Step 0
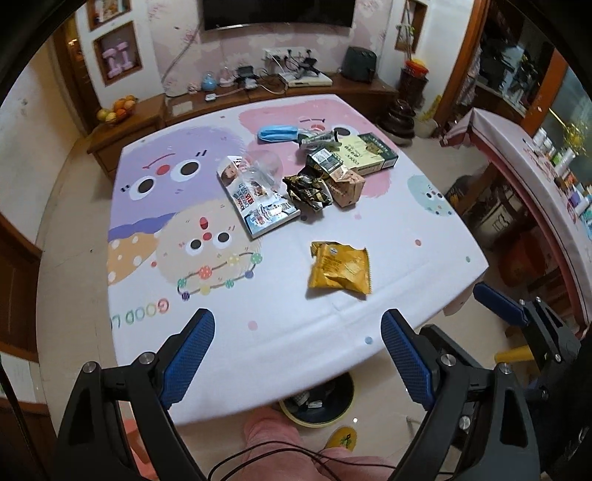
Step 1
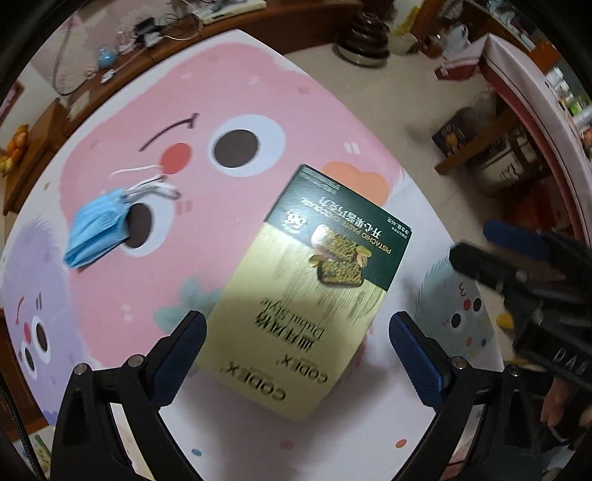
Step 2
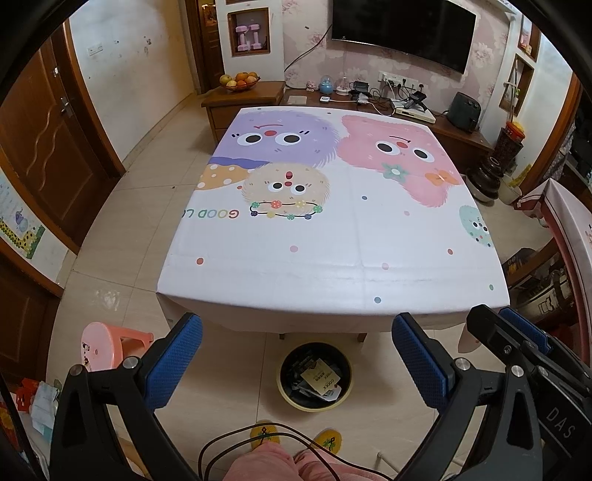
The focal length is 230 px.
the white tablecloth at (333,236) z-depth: 36.9 centimetres
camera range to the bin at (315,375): 66.7 centimetres
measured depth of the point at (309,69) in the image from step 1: 95.7 centimetres
